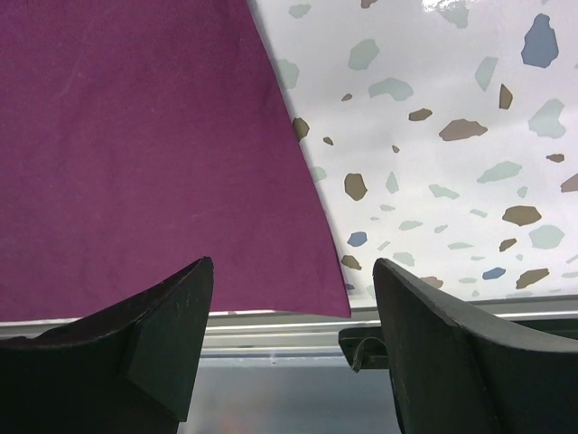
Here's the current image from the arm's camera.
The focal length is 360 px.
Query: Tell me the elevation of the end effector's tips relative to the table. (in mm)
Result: approx. 68 millimetres
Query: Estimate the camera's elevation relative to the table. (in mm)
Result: approx. 157 millimetres
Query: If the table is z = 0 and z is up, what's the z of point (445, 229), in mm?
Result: approx. 0 millimetres
